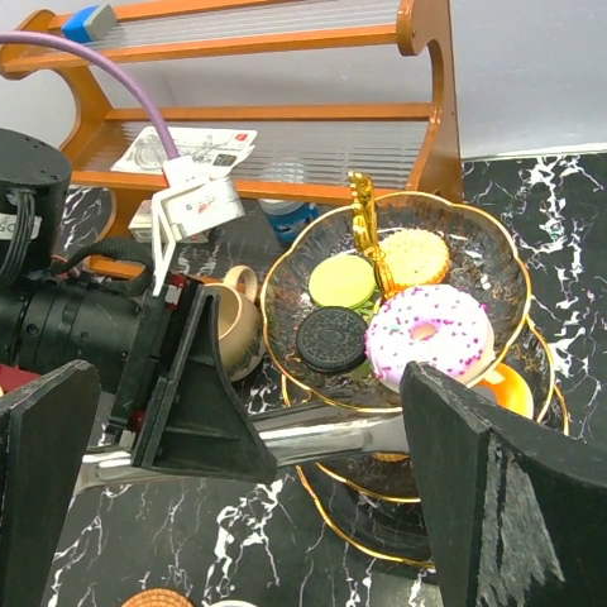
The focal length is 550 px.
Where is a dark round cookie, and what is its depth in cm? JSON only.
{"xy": [330, 335], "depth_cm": 33.3}
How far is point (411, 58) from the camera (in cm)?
63.9
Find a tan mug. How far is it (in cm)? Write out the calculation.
Location: (240, 344)
Opposite edges: (229, 270), (250, 371)
Span in the image = √((250 − 229)² + (371 − 270)²) = 103 px
Physical span ≈ 11.6 cm
Distance = focal length × physical span ÷ span in the image = 550 × 11.6 ÷ 103 = 61.9 cm
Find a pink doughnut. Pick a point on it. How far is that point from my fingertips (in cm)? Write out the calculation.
Where the fingertips would meet: pixel (245, 374), depth ≈ 14.9 cm
Pink doughnut: pixel (431, 328), depth ≈ 29.4 cm
Forward = object depth − fingertip depth = 29.4 − 14.9 = 14.5 cm
Right of the fingertips ≈ 9.2 cm
Down from the fingertips ≈ -0.7 cm
Distance = √(forward² + right² + down²) = √(14.5² + 9.2² + (-0.7)²) = 17.2 cm
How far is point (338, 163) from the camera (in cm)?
56.2
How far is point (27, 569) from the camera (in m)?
0.107
